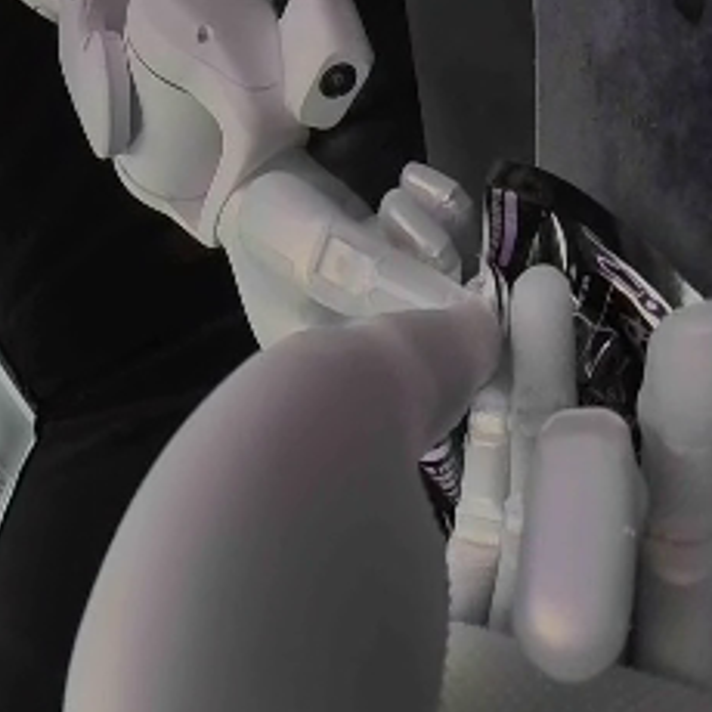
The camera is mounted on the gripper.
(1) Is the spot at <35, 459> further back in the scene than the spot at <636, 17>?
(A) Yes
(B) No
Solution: A
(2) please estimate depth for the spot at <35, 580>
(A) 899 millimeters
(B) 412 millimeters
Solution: A
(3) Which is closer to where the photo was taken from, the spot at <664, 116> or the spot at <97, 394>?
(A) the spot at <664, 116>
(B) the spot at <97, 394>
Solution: A
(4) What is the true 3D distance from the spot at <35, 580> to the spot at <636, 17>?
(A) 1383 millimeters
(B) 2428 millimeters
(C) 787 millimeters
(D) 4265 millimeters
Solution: A
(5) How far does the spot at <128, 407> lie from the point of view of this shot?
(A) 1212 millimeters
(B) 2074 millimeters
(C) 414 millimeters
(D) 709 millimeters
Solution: A
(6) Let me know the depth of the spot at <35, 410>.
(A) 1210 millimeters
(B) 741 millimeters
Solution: A
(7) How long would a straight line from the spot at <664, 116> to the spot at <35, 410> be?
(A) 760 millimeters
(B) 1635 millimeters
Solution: B
